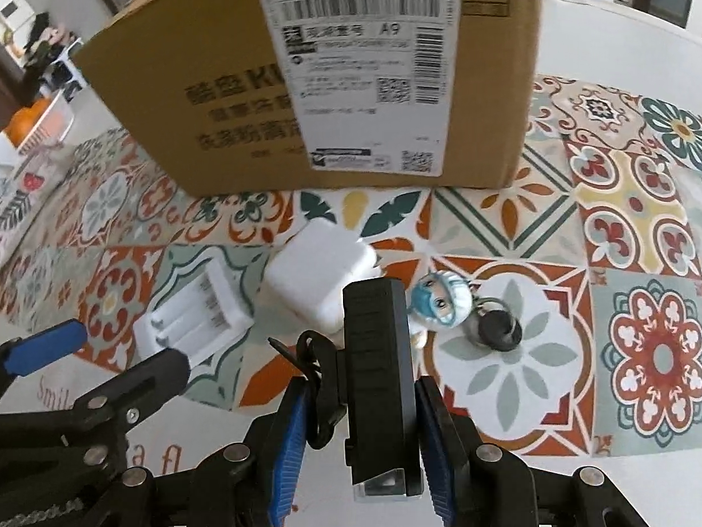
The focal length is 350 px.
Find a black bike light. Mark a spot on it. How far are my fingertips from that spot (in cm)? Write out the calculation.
Where the fingertips would meet: at (363, 393), depth ≈ 12.9 cm
Black bike light: at (376, 377), depth ≈ 10.3 cm
Ahead = object depth - fingertip depth = 10.3 - 12.9 = -2.6 cm
Right of the fingertips ≈ 0.3 cm
Down from the fingertips ≈ -1.3 cm
Straight-line distance = sqrt(ahead^2 + right^2 + down^2) = sqrt((-2.6)^2 + 0.3^2 + (-1.3)^2) = 2.9 cm
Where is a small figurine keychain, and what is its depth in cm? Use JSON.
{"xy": [442, 302], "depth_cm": 14.8}
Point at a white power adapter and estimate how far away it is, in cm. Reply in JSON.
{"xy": [319, 271], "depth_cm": 16.1}
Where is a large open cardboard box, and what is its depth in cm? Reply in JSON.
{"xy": [332, 73], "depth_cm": 13.1}
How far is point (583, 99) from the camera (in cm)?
21.4
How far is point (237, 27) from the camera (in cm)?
10.8
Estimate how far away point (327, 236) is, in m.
0.169
